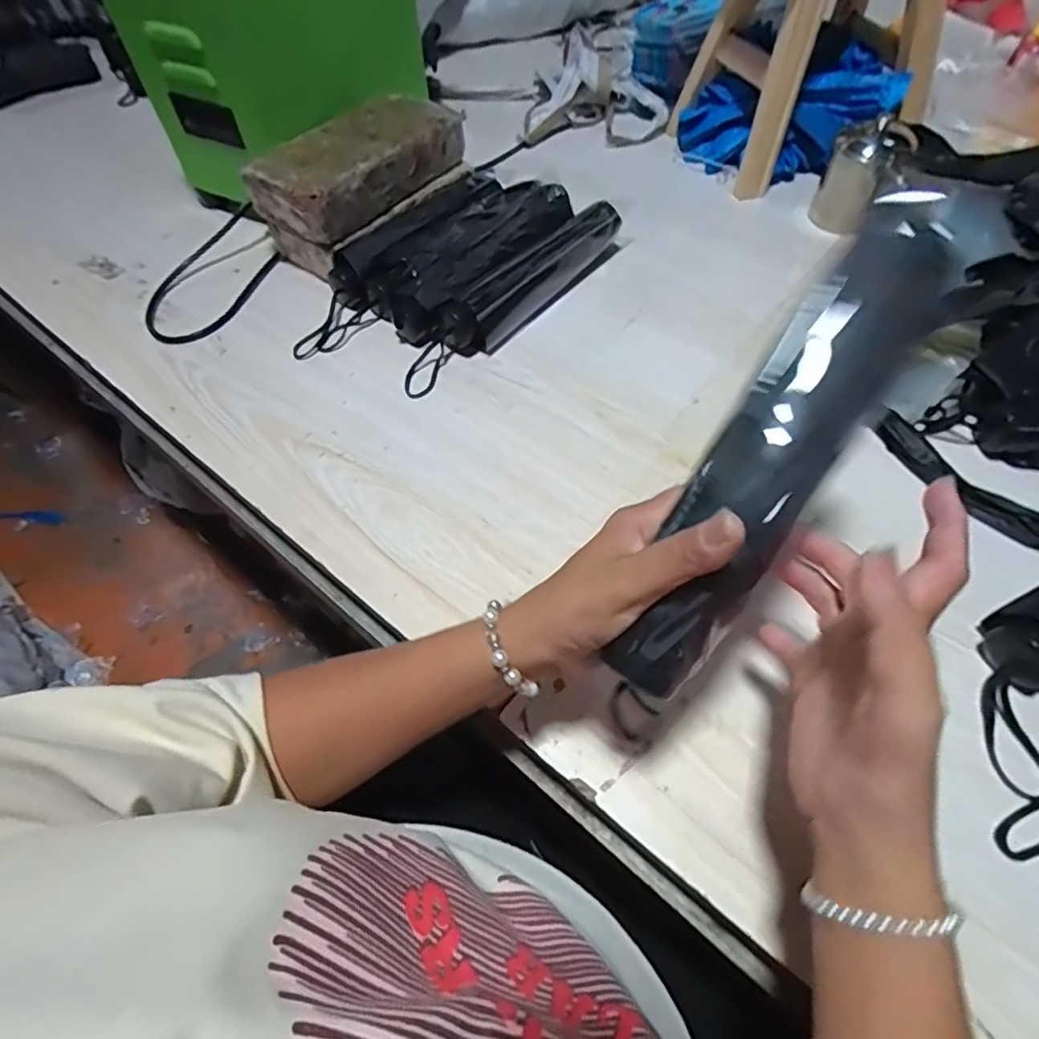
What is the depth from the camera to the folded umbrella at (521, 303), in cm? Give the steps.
Edges: (404, 380), (620, 218)
Real size across the view ≈ 27.2 cm
Size in pixels = √((620 - 404)² + (380 - 218)²) = 270 px
Focal length ≈ 580 px
Depth = focal length · real size / size in pixels = 580 · 27.2 / 270 = 58.4 cm
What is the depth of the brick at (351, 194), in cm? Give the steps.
Edges: (282, 253), (460, 113)
Real size across the view ≈ 25.2 cm
Size in pixels = √((460 - 282)² + (253 - 113)²) = 226 px
Depth = focal length · real size / size in pixels = 580 · 25.2 / 226 = 64.7 cm
